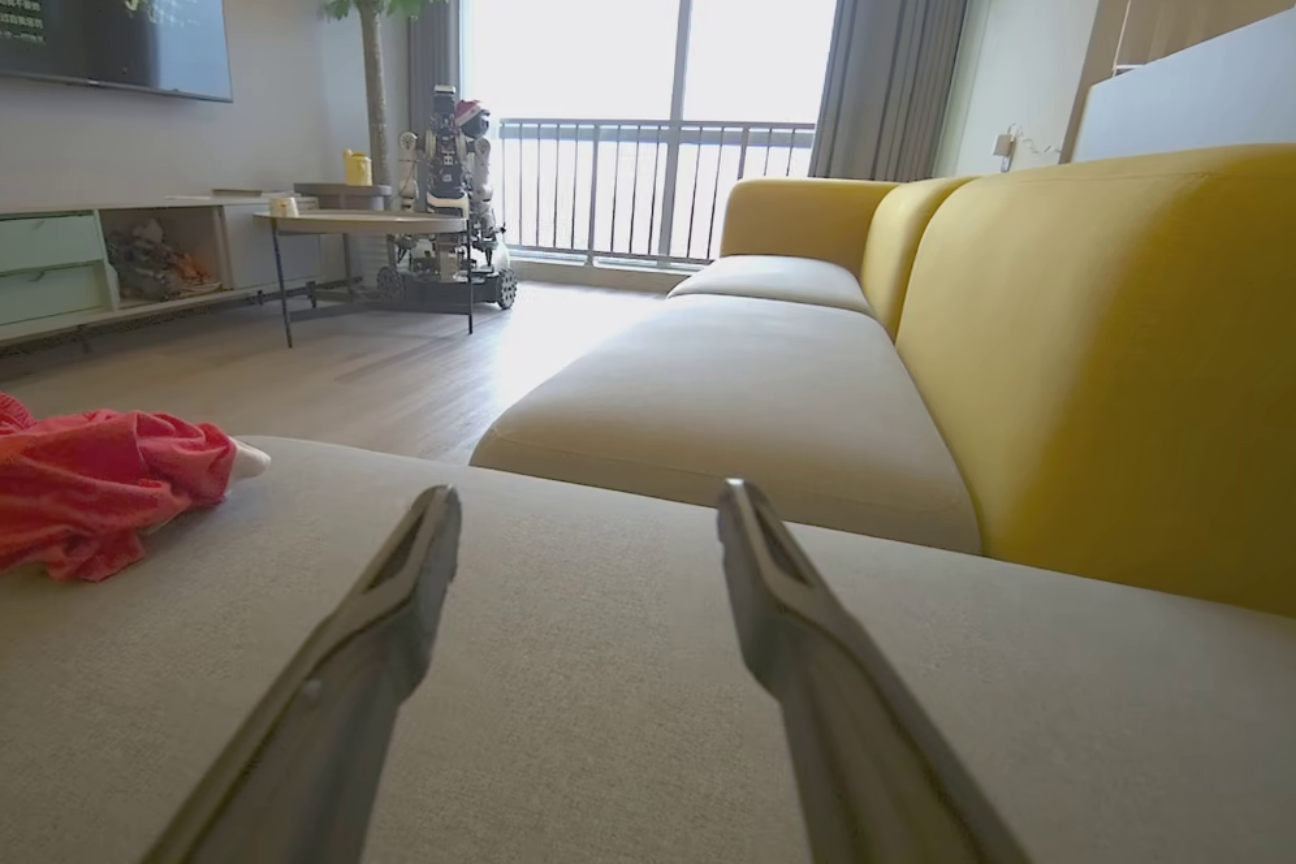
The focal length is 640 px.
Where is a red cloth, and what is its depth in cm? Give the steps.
Position in the image: (20, 491)
Edge pixels: (46, 420), (48, 573)
Size in pixels = √((48 − 46)² + (573 − 420)²) = 153 px
Real size ≈ 9.2 cm
Depth = focal length × real size ÷ size in pixels = 640 × 9.2 ÷ 153 = 38.5 cm
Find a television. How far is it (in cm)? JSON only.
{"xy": [54, 3], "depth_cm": 202.9}
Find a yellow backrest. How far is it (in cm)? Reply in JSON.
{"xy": [1153, 341], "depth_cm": 50.7}
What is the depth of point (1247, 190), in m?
0.459
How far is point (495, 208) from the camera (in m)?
3.420
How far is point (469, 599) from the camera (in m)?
0.374
